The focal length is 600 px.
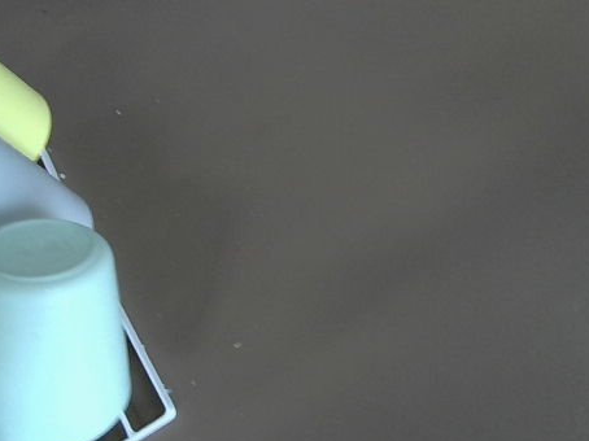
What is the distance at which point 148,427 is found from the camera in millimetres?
350

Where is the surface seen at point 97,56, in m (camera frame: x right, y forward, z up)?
(-0.150, 0.457, 0.125)

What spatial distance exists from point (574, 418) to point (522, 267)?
0.293 ft

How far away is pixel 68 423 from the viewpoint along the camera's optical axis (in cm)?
23.7

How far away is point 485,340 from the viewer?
1.166 ft

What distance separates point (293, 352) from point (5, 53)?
0.327 m

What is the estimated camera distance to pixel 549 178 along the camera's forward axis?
38.7 centimetres

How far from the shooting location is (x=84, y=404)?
0.240 metres

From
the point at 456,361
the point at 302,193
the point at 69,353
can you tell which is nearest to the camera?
the point at 69,353

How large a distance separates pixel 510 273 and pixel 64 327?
26.1cm

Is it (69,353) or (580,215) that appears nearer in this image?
(69,353)

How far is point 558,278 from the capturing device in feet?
1.196

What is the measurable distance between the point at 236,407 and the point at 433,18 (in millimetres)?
301

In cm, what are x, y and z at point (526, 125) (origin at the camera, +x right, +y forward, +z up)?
(15.0, 40.2, 6.2)

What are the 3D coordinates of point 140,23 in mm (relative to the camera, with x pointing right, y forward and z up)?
(-119, 464, 151)

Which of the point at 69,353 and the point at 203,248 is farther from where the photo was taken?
the point at 203,248

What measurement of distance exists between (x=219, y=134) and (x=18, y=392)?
240mm

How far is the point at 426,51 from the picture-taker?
430 millimetres

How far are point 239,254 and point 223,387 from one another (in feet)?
0.278

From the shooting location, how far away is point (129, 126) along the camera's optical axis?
0.432 meters

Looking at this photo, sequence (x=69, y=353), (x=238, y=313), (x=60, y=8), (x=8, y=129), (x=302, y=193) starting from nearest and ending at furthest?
(x=69, y=353)
(x=8, y=129)
(x=238, y=313)
(x=302, y=193)
(x=60, y=8)

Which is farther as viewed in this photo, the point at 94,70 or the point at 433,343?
the point at 94,70

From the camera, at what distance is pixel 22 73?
1.506ft
